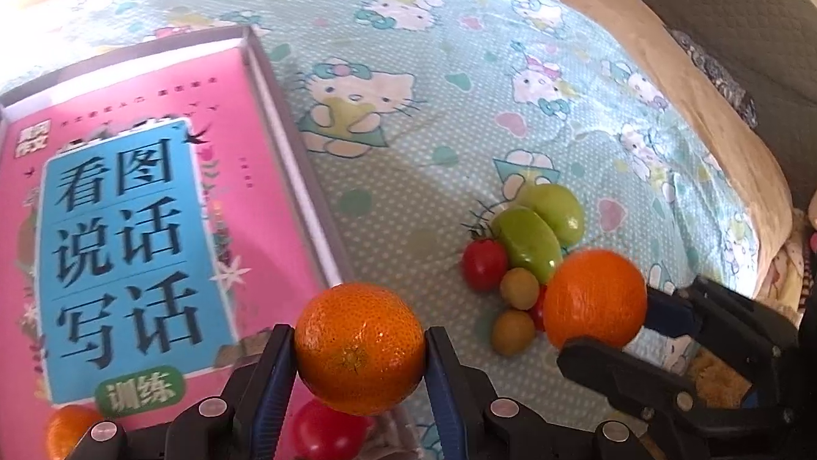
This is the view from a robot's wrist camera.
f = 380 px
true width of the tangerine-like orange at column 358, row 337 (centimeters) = 3.8
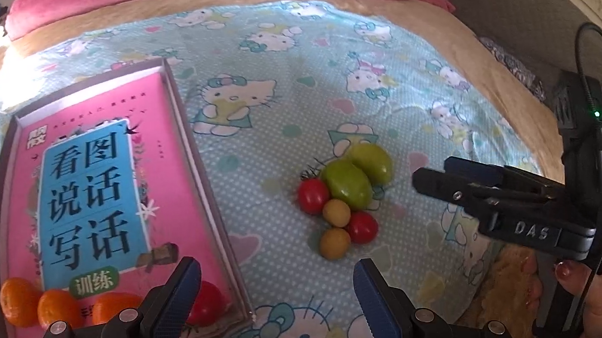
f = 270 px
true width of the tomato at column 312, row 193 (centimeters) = 2.7
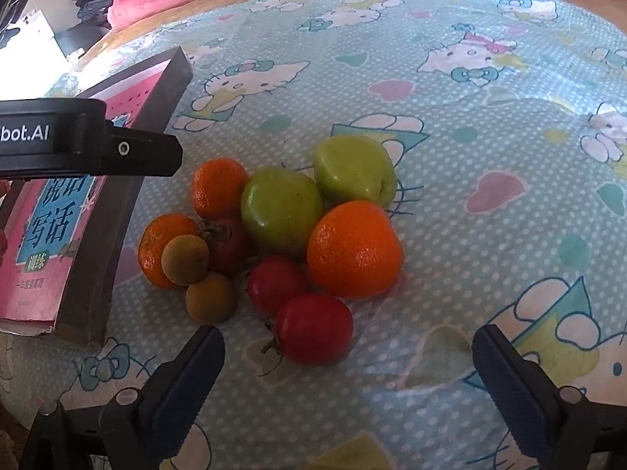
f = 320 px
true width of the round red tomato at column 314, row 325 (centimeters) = 3.1
